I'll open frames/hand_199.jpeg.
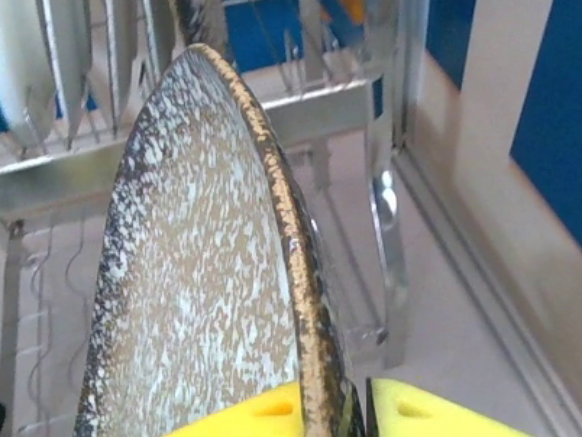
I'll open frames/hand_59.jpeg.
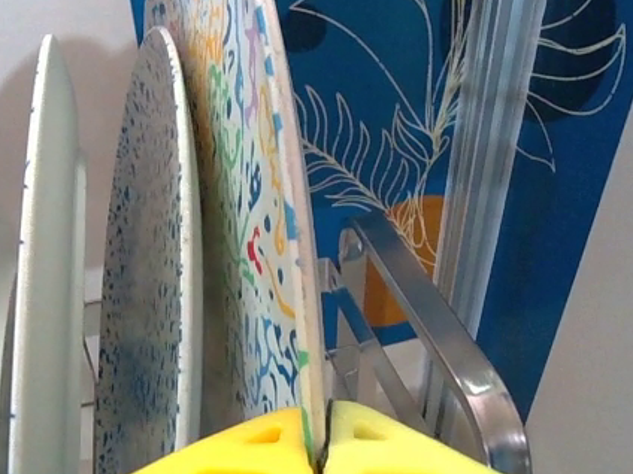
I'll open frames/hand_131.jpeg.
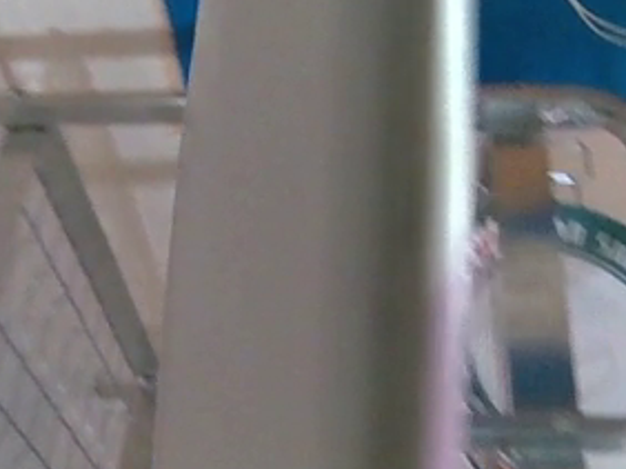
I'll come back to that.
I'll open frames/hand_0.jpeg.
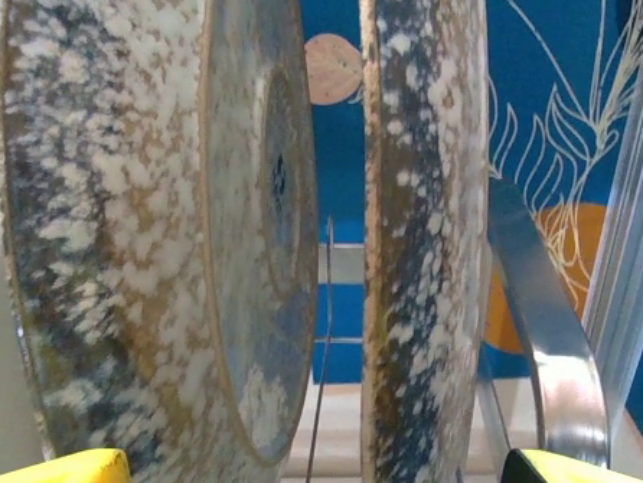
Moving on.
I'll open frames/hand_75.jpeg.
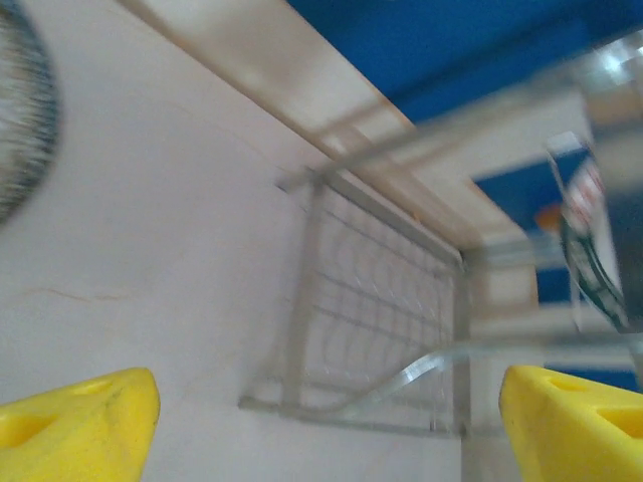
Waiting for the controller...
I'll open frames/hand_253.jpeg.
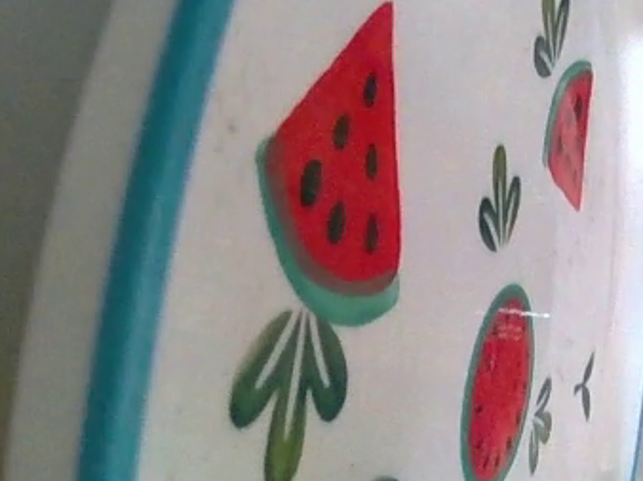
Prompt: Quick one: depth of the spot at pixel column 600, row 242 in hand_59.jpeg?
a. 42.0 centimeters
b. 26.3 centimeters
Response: a

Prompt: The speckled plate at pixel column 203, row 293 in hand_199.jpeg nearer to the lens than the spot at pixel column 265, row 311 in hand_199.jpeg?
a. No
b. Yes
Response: a

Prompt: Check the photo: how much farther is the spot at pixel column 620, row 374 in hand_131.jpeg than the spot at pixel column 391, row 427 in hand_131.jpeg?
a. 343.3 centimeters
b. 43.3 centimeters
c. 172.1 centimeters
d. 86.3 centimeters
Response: b

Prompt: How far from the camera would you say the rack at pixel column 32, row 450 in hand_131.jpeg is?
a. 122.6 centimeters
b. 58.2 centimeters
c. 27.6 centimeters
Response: b

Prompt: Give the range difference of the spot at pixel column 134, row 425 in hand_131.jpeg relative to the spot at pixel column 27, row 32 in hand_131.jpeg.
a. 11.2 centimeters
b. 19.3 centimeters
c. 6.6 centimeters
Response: b

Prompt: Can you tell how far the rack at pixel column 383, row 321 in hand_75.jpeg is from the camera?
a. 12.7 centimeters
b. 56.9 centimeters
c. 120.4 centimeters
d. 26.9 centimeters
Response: b

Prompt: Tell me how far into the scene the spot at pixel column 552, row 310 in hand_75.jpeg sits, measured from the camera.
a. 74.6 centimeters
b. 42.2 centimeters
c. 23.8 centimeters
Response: a

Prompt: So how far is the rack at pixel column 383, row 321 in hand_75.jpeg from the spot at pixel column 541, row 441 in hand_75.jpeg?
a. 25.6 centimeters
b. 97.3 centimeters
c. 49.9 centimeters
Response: c

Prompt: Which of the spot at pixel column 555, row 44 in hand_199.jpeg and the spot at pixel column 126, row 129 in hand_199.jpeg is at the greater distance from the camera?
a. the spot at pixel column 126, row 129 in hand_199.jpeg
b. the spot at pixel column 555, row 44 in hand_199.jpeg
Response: b

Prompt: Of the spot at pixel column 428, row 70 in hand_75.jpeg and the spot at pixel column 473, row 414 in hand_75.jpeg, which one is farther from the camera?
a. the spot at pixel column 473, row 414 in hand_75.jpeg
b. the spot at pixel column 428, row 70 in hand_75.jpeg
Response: a

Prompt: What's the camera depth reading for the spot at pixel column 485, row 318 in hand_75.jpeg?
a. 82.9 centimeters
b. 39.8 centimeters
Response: a

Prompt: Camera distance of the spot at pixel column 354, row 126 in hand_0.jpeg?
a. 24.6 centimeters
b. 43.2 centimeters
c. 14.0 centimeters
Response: b

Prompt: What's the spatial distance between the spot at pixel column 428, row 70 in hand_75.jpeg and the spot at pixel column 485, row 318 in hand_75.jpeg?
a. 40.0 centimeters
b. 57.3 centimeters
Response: b

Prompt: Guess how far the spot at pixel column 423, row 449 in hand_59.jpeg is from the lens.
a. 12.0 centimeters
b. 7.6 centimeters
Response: b

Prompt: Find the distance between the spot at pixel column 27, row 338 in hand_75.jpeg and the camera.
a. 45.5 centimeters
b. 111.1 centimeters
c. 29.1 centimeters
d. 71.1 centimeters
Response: c

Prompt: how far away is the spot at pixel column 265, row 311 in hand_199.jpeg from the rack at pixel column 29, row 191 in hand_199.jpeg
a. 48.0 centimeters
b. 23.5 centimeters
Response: b

